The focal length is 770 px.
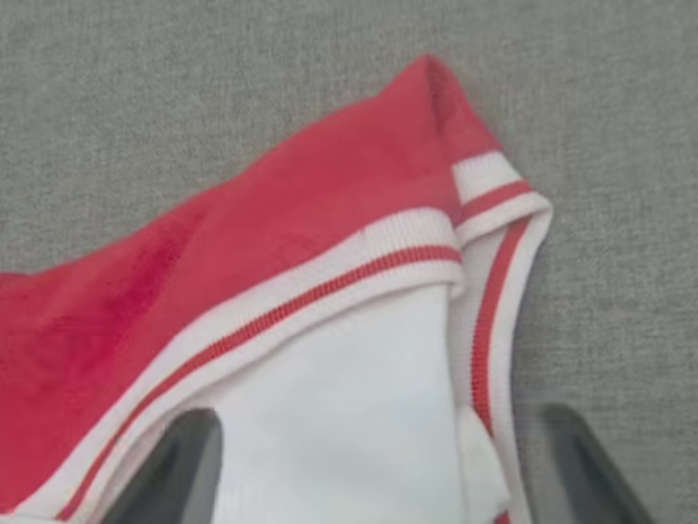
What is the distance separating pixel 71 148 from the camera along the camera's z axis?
8.21 inches

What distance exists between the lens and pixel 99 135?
20.5 centimetres

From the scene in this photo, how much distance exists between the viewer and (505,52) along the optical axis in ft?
0.569

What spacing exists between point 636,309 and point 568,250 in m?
0.019

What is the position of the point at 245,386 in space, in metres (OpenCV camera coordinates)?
(-0.021, 0.025, 0.155)

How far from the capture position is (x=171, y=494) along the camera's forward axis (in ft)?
0.285

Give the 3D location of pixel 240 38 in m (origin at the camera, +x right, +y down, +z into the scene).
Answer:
(-0.027, -0.056, 0.196)

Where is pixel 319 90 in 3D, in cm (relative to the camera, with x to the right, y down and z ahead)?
(-0.7, -4.0, 18.3)

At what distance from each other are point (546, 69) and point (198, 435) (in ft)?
0.378

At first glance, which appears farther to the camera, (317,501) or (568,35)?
(568,35)

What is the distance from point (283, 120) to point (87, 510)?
9.8 centimetres

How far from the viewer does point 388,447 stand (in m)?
0.143

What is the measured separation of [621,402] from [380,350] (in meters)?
0.052

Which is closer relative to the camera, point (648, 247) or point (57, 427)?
point (648, 247)

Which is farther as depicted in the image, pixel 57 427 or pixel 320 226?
pixel 57 427

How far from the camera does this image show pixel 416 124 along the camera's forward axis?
16.2 centimetres

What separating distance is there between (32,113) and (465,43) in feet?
0.400

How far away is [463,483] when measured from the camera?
0.459 feet

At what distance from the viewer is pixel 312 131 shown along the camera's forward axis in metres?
0.168

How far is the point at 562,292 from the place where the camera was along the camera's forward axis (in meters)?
0.165

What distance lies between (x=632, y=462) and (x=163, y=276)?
0.108m
